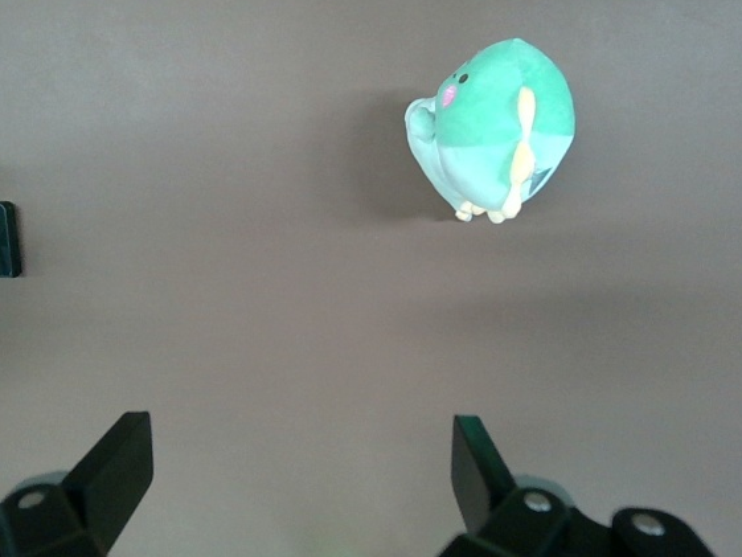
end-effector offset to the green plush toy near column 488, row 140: 12.0cm right, 10.8cm up, 21.8cm forward
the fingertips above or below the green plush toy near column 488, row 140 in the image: below
